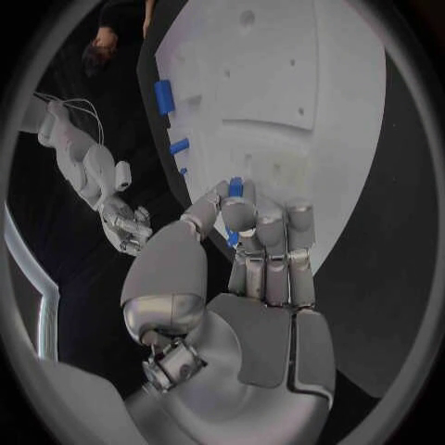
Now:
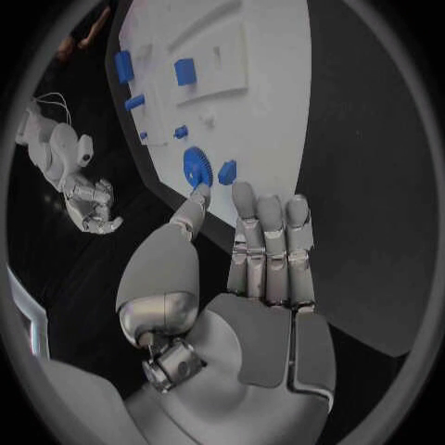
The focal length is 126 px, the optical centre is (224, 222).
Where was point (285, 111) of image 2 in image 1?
[320, 234]
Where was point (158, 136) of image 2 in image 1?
[199, 178]
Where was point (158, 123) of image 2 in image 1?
[201, 170]
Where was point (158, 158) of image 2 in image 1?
[195, 190]
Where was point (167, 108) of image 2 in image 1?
[213, 164]
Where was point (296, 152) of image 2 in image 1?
[320, 258]
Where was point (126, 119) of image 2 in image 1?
[159, 133]
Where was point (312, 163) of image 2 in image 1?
[330, 266]
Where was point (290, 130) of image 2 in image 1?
[320, 245]
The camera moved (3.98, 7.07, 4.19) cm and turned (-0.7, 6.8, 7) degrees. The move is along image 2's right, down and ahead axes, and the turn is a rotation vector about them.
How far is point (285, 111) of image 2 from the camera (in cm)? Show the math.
Same point in image 1: (320, 234)
Lens distortion: too large to triangulate
Depth by eye ≈ 8.2 cm
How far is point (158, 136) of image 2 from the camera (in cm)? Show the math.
Same point in image 1: (199, 178)
Lens distortion: too large to triangulate
Depth by eye ≈ 20.8 cm
